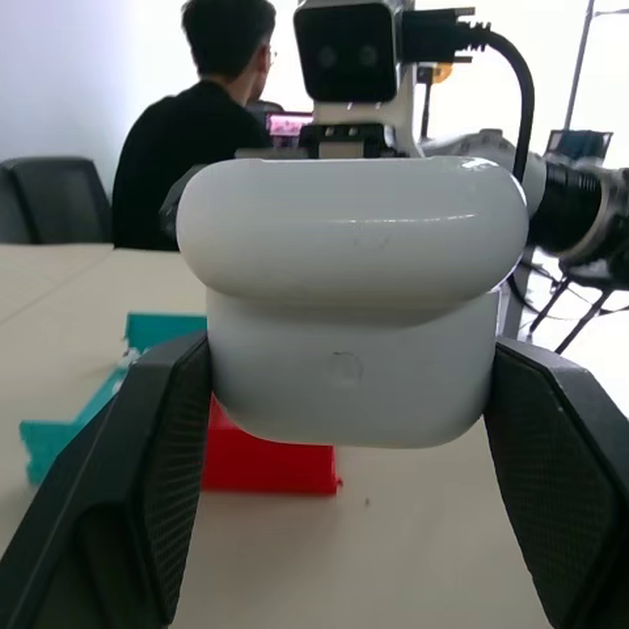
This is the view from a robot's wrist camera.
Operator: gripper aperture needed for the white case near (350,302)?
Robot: Best guess: 49 mm.
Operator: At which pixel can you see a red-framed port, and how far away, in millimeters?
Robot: I can't tell, because I don't see any red-framed port.
